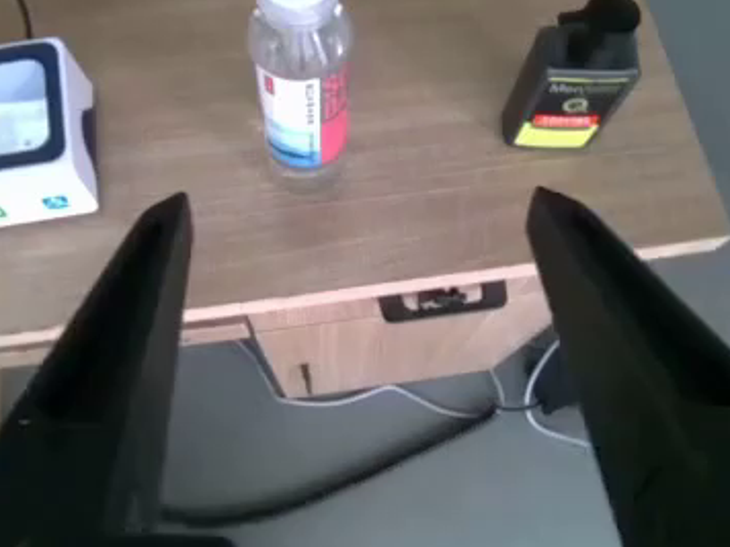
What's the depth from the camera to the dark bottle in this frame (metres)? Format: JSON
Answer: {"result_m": 0.438}
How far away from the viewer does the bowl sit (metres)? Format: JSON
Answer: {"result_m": null}
